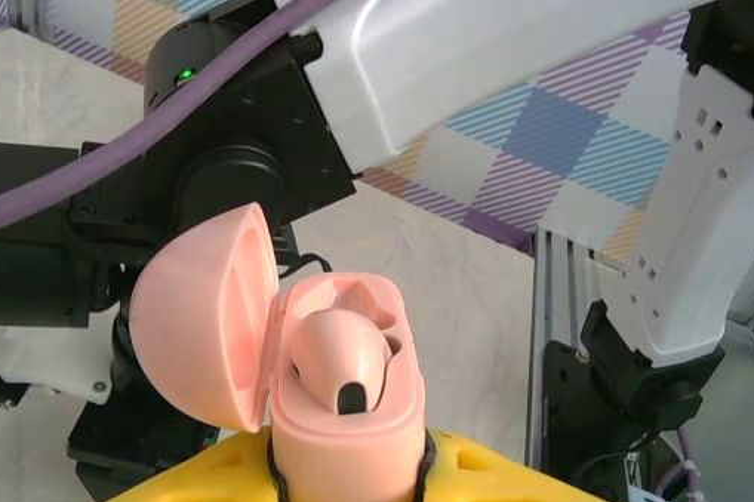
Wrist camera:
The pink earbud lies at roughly 8 cm from the camera.
